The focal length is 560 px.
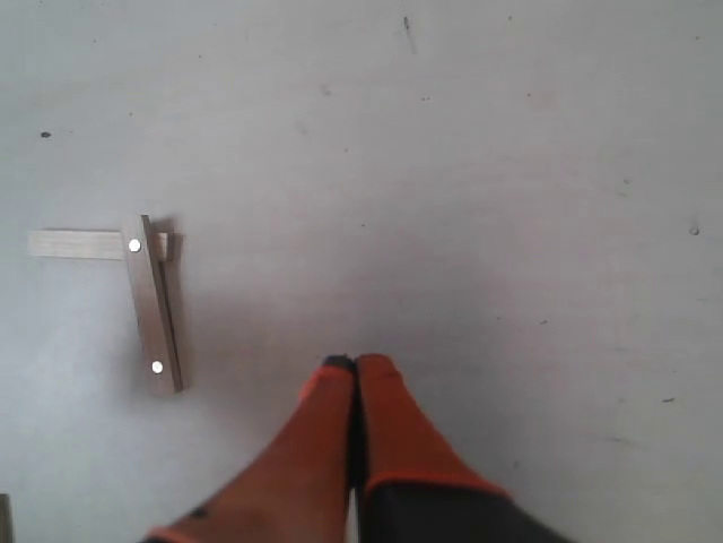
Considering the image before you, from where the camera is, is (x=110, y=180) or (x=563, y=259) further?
(x=110, y=180)

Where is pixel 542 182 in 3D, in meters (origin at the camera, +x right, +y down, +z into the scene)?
(0.093, -0.033, 0.284)

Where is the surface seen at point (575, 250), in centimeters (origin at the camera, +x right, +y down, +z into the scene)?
(10.6, 0.1, 27.6)

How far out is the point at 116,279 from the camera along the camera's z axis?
36.0 centimetres

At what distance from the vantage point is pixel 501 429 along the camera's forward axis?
0.279 meters

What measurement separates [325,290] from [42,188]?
222mm

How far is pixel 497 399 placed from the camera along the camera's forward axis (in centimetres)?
28.1

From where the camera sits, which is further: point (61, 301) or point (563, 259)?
point (61, 301)

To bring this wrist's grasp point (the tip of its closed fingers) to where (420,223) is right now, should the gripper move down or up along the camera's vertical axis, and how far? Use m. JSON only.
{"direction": "up", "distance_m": 0.046}

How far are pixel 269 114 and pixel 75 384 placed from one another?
0.701 feet

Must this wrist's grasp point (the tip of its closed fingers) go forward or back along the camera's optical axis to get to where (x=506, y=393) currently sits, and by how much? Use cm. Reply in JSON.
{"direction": "forward", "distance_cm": 16.0}

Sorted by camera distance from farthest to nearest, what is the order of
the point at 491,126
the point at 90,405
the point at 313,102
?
the point at 90,405 > the point at 313,102 > the point at 491,126

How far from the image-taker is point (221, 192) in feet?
1.123

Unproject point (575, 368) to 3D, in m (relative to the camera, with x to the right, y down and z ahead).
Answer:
(0.104, 0.058, 0.271)

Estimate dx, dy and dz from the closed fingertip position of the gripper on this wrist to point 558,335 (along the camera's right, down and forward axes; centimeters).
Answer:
(9.8, 1.1, 15.4)

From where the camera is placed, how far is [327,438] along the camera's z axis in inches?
3.26

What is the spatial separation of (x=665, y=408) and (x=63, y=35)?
43.5cm

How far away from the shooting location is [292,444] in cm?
8.1

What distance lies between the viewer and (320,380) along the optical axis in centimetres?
10.1

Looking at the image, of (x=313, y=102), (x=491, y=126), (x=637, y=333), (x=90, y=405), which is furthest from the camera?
(x=90, y=405)

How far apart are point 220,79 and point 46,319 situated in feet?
0.646

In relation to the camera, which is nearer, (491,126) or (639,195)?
(639,195)

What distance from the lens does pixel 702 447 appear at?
25.2cm

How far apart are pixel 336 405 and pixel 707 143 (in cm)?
24.9

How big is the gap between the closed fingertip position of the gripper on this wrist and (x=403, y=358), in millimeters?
181

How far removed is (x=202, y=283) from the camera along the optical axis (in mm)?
341

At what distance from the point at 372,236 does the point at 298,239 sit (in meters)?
0.045
